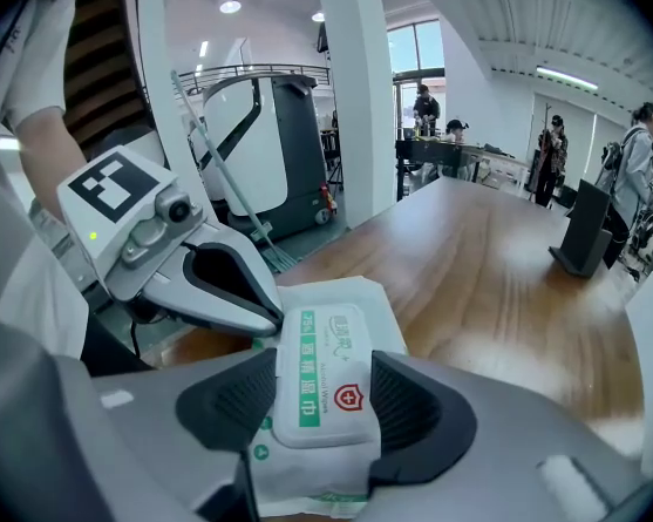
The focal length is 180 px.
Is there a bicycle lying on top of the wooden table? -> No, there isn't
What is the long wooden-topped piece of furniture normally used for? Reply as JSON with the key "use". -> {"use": "putting things on or working at"}
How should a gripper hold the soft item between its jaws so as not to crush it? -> Gently, by its sides
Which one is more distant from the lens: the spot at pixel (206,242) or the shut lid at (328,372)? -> the spot at pixel (206,242)
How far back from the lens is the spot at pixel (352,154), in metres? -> 0.911 m
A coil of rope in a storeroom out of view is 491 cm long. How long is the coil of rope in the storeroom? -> The rope is 491 cm long.
